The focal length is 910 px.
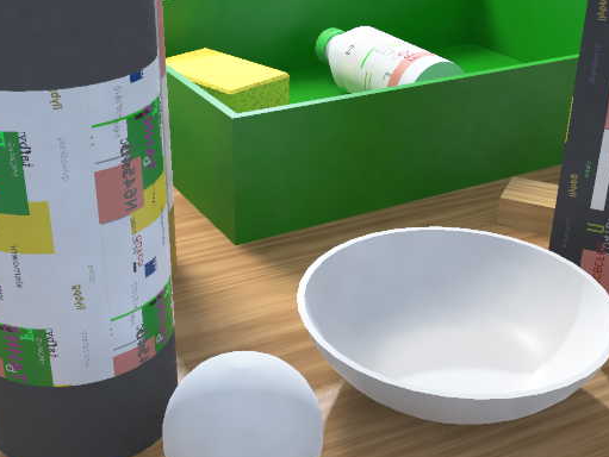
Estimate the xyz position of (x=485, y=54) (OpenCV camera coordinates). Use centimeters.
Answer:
(16.7, -16.1, 83.3)

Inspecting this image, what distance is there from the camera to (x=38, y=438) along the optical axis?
0.34m

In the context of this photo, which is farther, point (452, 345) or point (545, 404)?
point (452, 345)

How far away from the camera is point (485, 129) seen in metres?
0.56

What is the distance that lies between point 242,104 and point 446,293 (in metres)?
0.25

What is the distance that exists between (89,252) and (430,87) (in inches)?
11.06

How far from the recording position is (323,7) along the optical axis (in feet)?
2.52

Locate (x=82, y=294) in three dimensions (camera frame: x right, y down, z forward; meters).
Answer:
(-0.075, 0.023, 0.310)

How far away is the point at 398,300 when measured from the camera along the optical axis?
1.424 ft

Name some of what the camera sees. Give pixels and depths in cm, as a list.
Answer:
- ball (242, 432): 29.4 cm
- bowl (457, 323): 43.0 cm

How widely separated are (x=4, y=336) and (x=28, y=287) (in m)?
0.03

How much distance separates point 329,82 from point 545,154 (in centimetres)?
21.7

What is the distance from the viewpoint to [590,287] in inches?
15.68

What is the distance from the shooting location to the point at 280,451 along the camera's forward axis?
0.976 feet

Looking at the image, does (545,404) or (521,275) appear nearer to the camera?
(545,404)

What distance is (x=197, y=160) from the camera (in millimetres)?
526

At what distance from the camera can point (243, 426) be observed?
295 mm
